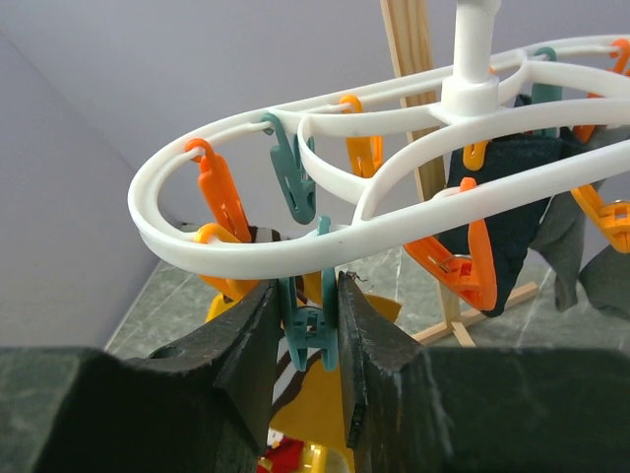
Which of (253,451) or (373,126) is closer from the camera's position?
(253,451)

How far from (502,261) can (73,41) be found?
0.70 metres

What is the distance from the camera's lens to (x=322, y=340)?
5.75 inches

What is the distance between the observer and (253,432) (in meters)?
0.09

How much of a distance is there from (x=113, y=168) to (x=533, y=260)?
83.5cm

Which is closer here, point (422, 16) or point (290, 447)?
point (422, 16)

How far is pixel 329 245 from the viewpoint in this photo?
12.3 cm

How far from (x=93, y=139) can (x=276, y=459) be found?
69.1 cm

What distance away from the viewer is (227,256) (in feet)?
0.40

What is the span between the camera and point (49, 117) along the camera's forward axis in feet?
2.31

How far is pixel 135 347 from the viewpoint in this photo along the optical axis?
770 millimetres

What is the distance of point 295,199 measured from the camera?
0.22 m

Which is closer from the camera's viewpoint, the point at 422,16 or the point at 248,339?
the point at 248,339

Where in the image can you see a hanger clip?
(313, 330)

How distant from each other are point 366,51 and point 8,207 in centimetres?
65.1

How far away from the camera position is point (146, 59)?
0.58 metres

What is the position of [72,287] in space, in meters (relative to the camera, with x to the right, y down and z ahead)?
(-0.500, 0.105, 0.765)

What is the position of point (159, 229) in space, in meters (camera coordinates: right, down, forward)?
(-0.057, -0.002, 0.136)
